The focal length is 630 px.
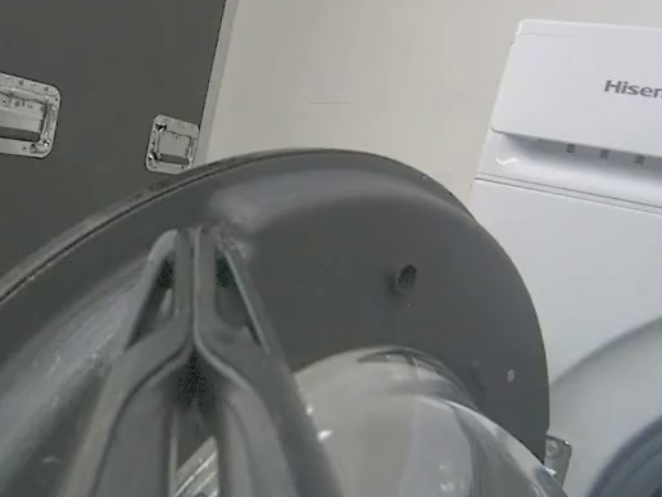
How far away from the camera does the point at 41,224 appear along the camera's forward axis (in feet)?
2.768

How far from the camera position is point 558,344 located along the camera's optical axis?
0.506 meters

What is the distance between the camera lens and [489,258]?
341 mm

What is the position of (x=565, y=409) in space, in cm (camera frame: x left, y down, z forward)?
(-17.3, 12.2, 52.4)

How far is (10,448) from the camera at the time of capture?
5.72 inches

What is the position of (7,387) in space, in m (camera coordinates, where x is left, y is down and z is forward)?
(0.082, 0.036, 0.148)

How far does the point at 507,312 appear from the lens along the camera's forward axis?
372 millimetres

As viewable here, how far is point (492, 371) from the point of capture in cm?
37.2

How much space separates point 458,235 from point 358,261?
74mm

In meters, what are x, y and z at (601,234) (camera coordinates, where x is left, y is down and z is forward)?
(-0.190, -0.011, 0.493)

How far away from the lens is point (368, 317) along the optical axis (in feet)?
0.894

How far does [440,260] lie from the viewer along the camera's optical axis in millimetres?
303

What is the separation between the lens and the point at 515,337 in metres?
0.387
